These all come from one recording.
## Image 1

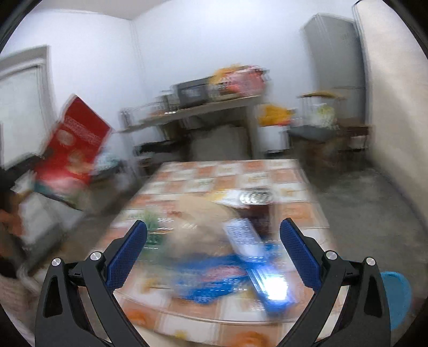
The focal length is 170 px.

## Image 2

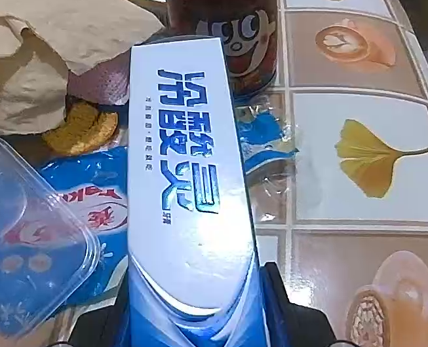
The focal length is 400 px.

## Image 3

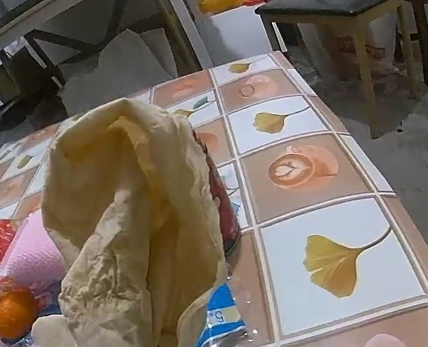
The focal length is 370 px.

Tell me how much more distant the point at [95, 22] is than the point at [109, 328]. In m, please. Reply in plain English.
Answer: Subtracting the depth of the point at [109, 328] from that of the point at [95, 22] gives 1.716 m.
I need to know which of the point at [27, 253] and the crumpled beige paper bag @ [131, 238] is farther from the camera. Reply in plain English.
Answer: Between the crumpled beige paper bag @ [131, 238] and the point at [27, 253], the one that lies farther from the camera is the point at [27, 253].
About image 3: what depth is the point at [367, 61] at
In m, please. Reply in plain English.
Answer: The z-distance from the camera to the point at [367, 61] is 0.953 m.
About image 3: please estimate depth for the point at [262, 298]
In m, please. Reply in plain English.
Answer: The distance from the camera to the point at [262, 298] comes out to 0.216 m.
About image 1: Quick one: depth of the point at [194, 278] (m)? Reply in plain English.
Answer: The point at [194, 278] appears at a camera distance of 0.262 m.
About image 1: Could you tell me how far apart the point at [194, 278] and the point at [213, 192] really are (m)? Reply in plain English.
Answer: A string stretched from the point at [194, 278] to the point at [213, 192] would measure 0.299 m.
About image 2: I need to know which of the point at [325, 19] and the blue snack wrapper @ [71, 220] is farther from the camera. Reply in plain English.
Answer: For the point at [325, 19] versus the blue snack wrapper @ [71, 220], the deeper object is the point at [325, 19].
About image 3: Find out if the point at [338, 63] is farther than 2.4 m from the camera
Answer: No.
